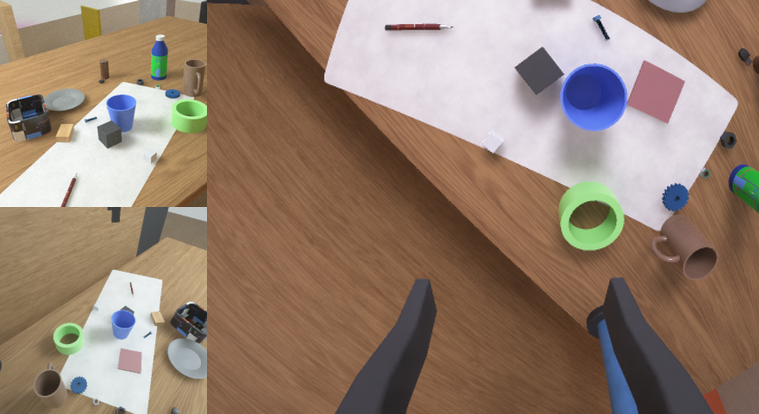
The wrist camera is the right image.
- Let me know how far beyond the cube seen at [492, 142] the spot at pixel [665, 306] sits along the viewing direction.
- 117 millimetres
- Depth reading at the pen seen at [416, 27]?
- 406 millimetres
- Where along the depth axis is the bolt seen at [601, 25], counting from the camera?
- 370 millimetres
